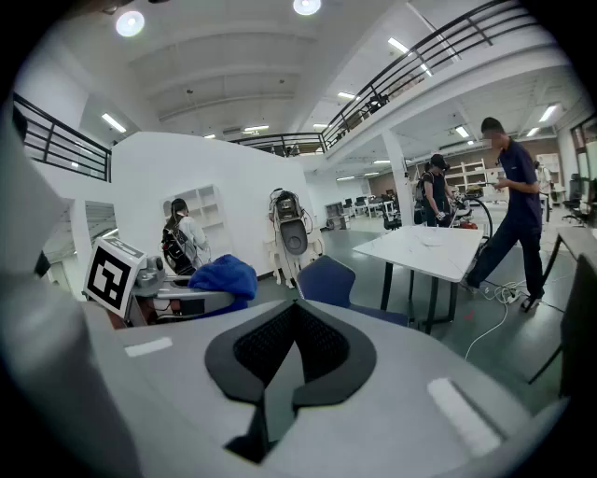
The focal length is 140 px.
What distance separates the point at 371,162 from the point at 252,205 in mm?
4704

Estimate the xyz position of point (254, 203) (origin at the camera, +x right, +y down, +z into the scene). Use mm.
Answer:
(-797, -562, 2415)

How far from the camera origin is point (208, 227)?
83.26 inches

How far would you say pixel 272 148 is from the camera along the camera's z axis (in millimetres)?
3764

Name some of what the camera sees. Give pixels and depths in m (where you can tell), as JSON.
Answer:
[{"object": "chair", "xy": [326, 279], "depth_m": 0.738}, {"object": "white table", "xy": [437, 246]}]

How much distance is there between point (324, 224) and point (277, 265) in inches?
143.08

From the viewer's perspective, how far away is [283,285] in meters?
2.230

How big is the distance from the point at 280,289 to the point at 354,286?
111.0 centimetres

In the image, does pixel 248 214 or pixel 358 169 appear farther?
pixel 358 169

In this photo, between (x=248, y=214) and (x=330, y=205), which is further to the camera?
(x=330, y=205)

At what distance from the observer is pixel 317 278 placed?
0.706 metres

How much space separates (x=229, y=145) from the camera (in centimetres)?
213.8

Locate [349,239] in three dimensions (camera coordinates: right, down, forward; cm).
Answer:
(135.4, 12.9, 369.0)

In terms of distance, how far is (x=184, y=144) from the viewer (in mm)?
1789

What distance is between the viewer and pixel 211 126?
451.1cm

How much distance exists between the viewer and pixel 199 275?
0.156m

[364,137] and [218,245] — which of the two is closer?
[218,245]

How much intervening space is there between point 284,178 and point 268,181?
331 millimetres
